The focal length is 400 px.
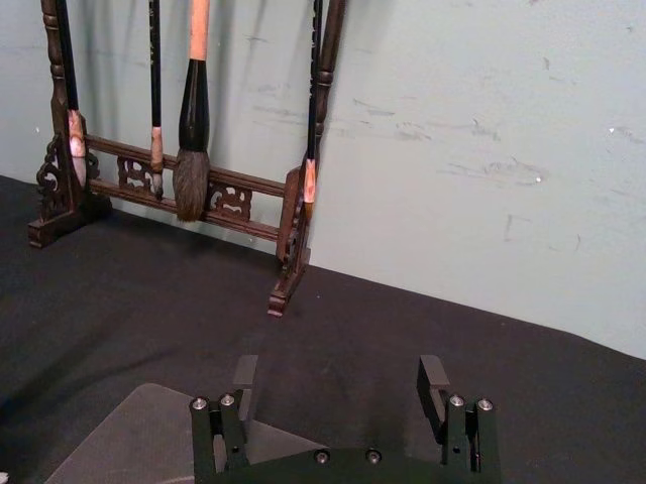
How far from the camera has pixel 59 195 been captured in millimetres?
398

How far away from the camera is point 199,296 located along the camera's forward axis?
14.40 inches

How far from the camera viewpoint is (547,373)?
0.344 meters

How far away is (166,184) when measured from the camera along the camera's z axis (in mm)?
415

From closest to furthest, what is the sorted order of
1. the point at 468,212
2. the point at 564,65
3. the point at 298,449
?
the point at 298,449
the point at 564,65
the point at 468,212

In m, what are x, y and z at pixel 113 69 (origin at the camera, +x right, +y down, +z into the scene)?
(-0.218, -0.182, 0.414)

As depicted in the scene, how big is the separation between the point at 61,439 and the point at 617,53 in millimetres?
460

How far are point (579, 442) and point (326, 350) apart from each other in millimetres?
197

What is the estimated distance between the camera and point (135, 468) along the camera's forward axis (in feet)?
0.732

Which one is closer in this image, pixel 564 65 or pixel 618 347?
pixel 564 65

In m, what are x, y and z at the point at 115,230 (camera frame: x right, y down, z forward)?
(-0.229, -0.013, 0.441)

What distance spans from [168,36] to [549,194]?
15.25 inches

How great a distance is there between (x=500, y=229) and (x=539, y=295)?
0.082 m

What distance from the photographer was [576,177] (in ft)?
1.114

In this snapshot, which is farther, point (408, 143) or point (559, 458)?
point (408, 143)

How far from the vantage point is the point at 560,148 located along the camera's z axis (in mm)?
333

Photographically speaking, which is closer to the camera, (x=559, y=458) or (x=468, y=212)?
(x=559, y=458)

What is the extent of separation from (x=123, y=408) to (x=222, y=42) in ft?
1.043

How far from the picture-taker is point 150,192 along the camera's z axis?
392 mm

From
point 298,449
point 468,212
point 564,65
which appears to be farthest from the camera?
point 468,212

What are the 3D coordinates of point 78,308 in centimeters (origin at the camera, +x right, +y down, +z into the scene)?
(-20.2, 5.5, 32.9)

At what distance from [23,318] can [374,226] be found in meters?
0.313

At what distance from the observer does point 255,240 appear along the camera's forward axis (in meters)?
0.454
